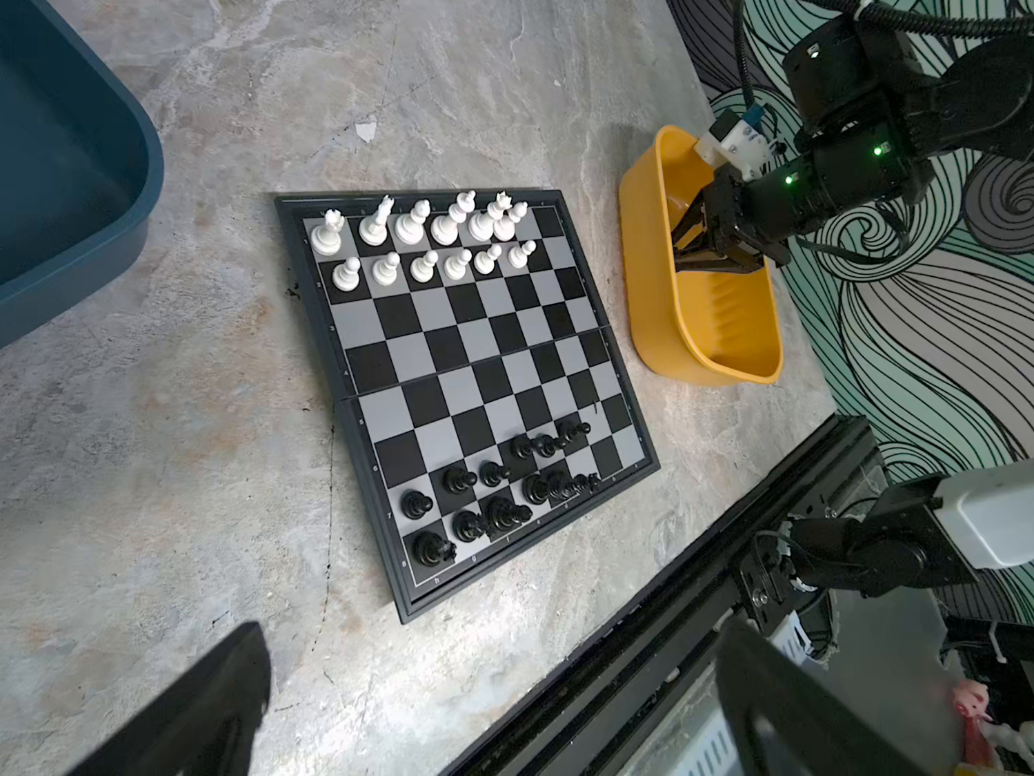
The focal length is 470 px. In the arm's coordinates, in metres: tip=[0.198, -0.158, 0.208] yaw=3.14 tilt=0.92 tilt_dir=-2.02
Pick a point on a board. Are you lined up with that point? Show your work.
Board: pixel (462, 366)
Spot straight below the gripper: (308, 582)
Error right in the picture ≈ 0.084 m
Error up in the picture ≈ 0.128 m
Picture right, in the arm's axes = (cos(yaw), sin(yaw)) = (cos(3.14), sin(3.14)) = (-1.000, 0.002)
Picture up, in the arm's axes = (-sin(yaw), cos(yaw)) = (-0.002, -1.000)
Move = error right × picture right + error up × picture up = 0.084 × (-1.000, 0.002) + 0.128 × (-0.002, -1.000) = (-0.084, -0.128) m
Target = tip + move = (0.198, -0.158) + (-0.084, -0.128) = (0.114, -0.286) m
Distance to move = √((-0.084)² + (-0.128)²) = 0.153 m
Lined up (within 0.02 m)? 0.153 ≥ 0.02, so no
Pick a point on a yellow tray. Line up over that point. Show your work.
Yellow tray: pixel (688, 351)
Spot straight below the gripper: (308, 582)
Error right in the picture ≈ 0.285 m
Error up in the picture ≈ 0.165 m
Picture right, in the arm's axes = (cos(yaw), sin(yaw)) = (cos(3.14), sin(3.14)) = (-1.000, 0.002)
Picture up, in the arm's axes = (-sin(yaw), cos(yaw)) = (-0.002, -1.000)
Move = error right × picture right + error up × picture up = 0.285 × (-1.000, 0.002) + 0.165 × (-0.002, -1.000) = (-0.285, -0.164) m
Target = tip + move = (0.198, -0.158) + (-0.285, -0.164) = (-0.087, -0.322) m
Distance to move = √((-0.285)² + (-0.164)²) = 0.329 m
Lined up to begin with (within 0.02 m)? 0.329 ≥ 0.02, so no
